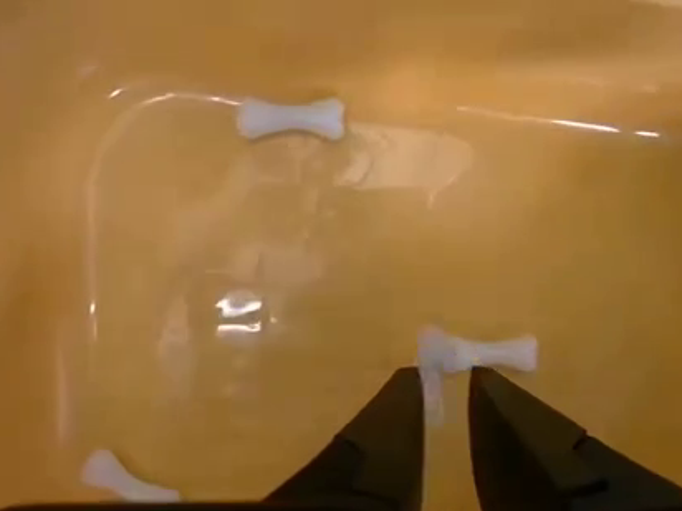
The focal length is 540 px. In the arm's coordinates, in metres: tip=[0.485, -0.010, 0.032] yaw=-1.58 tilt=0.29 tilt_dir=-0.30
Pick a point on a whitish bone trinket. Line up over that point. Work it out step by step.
Whitish bone trinket: at (482, 351)
Spot straight below the gripper: (431, 359)
Offset right in the picture ≈ 0.013 m
Offset up in the picture ≈ 0.002 m
Picture right, in the arm's axes = (cos(yaw), sin(yaw)) = (cos(-1.58), sin(-1.58)) = (-0.009, -1.000)
Picture up, in the arm's axes = (-sin(yaw), cos(yaw)) = (1.000, -0.009)
Move = offset right × picture right + offset up × picture up = 0.013 × (-0.009, -1.000) + 0.002 × (1.000, -0.009) = (0.002, -0.013) m
Goal = tip + move = (0.485, -0.010) + (0.002, -0.013) = (0.487, -0.023) m
Length of the move = √(0.002² + (-0.013)²) = 0.013 m
Already lined up (within 0.02 m)? 0.013 < 0.02, so yes
